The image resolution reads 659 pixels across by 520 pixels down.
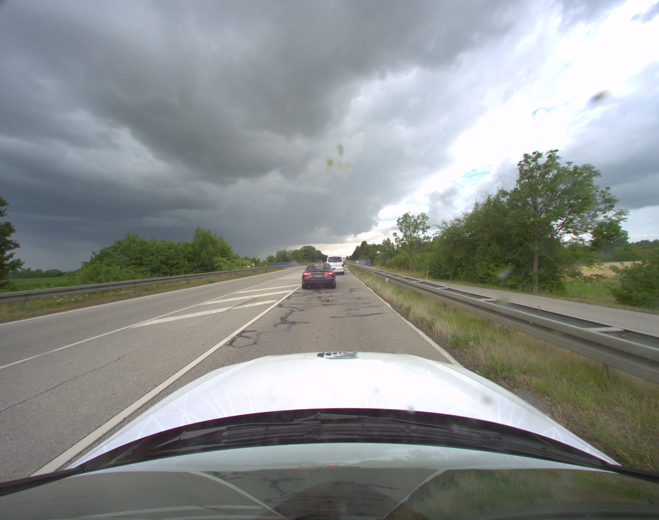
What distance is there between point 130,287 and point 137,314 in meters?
5.49

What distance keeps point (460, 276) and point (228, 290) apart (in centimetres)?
1403

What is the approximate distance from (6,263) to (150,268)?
23.9 ft

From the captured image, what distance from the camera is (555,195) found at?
1015 centimetres

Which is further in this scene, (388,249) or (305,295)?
(388,249)

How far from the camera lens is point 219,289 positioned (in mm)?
13893

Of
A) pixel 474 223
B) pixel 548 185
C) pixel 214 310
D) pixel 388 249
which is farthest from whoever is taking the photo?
pixel 388 249

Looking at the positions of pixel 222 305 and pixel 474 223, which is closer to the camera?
pixel 222 305

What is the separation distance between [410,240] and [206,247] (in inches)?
820

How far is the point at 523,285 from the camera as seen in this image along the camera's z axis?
1200 cm

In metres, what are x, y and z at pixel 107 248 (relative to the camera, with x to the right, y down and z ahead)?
(-19.70, -0.89, 21.42)

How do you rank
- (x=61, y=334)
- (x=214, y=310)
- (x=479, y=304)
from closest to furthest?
(x=479, y=304)
(x=61, y=334)
(x=214, y=310)

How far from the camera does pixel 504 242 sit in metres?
12.8

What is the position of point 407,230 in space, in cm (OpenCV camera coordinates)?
(731, -272, 2468)

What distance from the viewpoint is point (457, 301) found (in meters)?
5.26

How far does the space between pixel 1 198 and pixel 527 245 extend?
30421mm

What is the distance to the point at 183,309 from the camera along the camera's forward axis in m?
8.14

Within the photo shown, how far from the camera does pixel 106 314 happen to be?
761 centimetres

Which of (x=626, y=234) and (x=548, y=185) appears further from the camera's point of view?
(x=626, y=234)

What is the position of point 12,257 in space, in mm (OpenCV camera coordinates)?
(-20172, -58, 15455)

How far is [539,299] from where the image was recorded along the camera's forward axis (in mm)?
8526

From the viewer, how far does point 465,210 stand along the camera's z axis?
49.7ft

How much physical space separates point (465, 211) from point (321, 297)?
1057 centimetres
